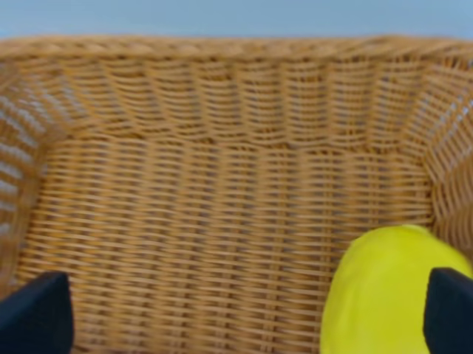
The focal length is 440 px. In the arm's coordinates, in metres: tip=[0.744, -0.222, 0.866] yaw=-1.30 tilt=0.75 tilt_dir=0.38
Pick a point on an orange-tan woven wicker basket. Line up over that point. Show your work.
Orange-tan woven wicker basket: pixel (199, 177)
Spot straight below the gripper: (270, 318)
Gap right in the picture ≈ -0.039 m
Gap up in the picture ≈ 0.083 m
Picture right, in the arm's axes = (cos(yaw), sin(yaw)) = (cos(-1.30), sin(-1.30)) = (0.267, -0.964)
Picture up, in the arm's axes = (-sin(yaw), cos(yaw)) = (0.964, 0.267)
Move = gap right × picture right + gap up × picture up = -0.039 × (0.267, -0.964) + 0.083 × (0.964, 0.267) = (0.070, 0.060) m
Target = tip + move = (0.744, -0.222) + (0.070, 0.060) = (0.814, -0.162) m
Length of the move = √(0.070² + 0.060²) = 0.092 m
Lined up to begin with (within 0.02 m)? 0.092 ≥ 0.02, so no
